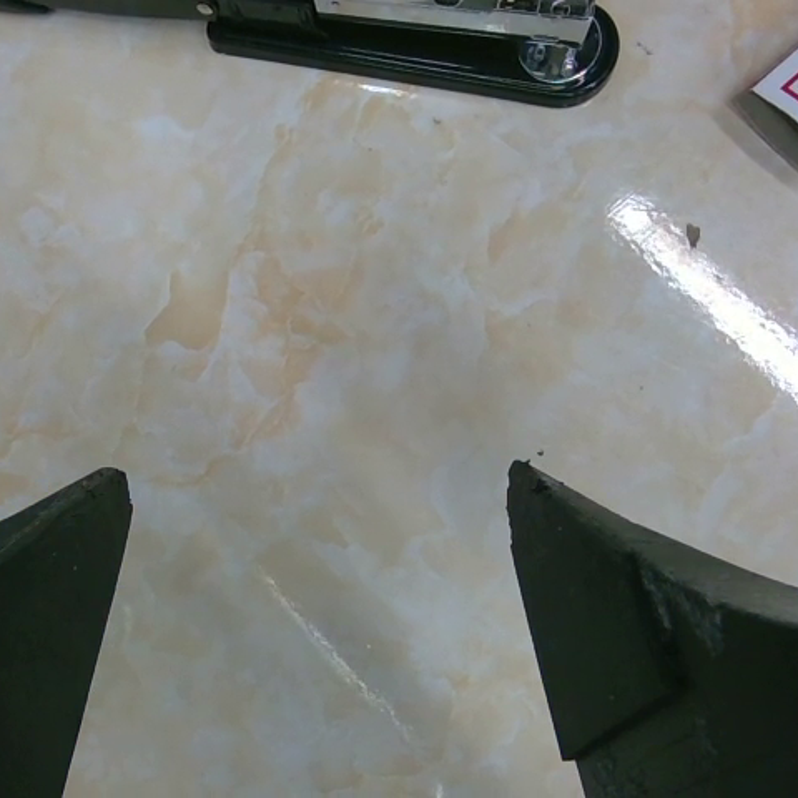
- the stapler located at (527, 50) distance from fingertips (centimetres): 18.0
